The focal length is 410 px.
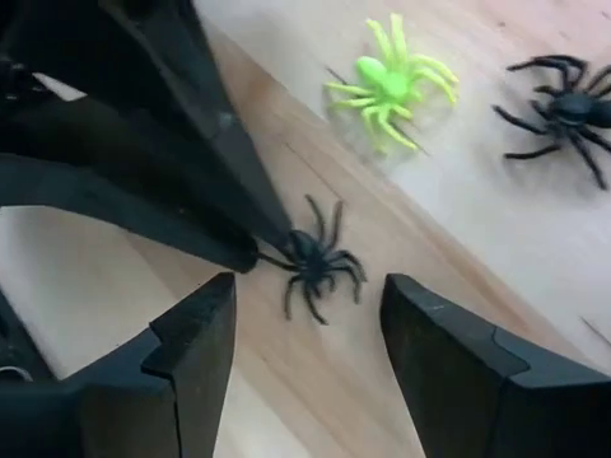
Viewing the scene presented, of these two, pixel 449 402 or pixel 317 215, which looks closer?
pixel 449 402

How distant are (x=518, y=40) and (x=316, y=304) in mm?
83

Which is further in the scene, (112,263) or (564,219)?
(112,263)

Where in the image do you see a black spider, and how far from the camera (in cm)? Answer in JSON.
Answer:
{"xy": [318, 260], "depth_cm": 11.6}

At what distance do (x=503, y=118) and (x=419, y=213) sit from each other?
1.15 inches

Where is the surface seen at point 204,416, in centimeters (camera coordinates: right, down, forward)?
(-1.8, 3.4, 7.4)

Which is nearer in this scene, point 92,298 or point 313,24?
point 313,24

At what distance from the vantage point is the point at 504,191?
10.0 centimetres

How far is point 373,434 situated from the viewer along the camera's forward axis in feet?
0.36

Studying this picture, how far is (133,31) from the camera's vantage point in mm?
77

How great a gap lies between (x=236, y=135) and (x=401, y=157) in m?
0.04

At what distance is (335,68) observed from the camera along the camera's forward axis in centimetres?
11.6

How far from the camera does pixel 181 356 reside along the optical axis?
6.3cm

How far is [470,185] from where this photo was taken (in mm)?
103

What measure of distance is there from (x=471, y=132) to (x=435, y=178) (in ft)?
0.04

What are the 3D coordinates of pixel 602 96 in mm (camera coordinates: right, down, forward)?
(64, -29, 92)

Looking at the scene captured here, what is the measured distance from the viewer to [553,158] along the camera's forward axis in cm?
9.6

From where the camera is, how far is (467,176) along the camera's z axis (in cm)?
10.3
